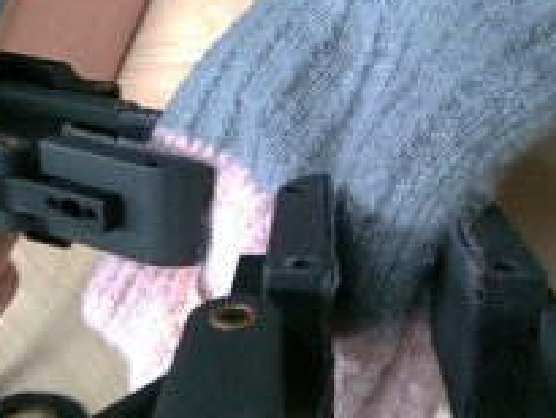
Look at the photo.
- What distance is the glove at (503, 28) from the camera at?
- 0.086m
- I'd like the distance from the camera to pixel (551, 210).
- 0.150m
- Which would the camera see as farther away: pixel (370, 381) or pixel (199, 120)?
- pixel (199, 120)
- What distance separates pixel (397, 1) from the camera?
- 0.105m
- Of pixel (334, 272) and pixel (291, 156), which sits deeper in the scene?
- pixel (291, 156)
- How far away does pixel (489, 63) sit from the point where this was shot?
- 0.085m
